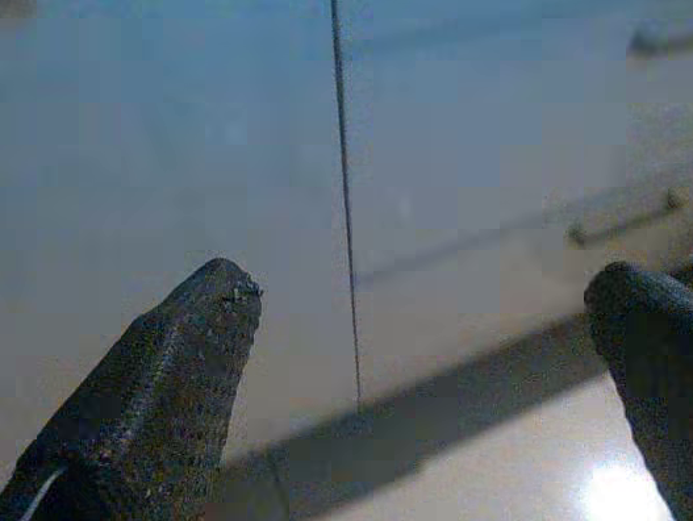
Input: I need the depth offset of the spot at pixel column 431, row 503 relative to the spot at pixel column 69, row 3, please. No need to be exact.
Output: around 46cm
Input: Which is farther away in this picture, the spot at pixel column 576, row 425 or the spot at pixel column 184, row 488?
Output: the spot at pixel column 576, row 425
Input: Tell me the distance from the viewpoint to the spot at pixel column 634, row 325. No need to be exact.
Output: around 8cm
Input: Camera-to-spot at pixel column 643, row 412 range? No need to be exact.
Output: around 8cm
Input: Report the depth value at the spot at pixel column 149, row 426. No need to be exact.
Output: around 7cm
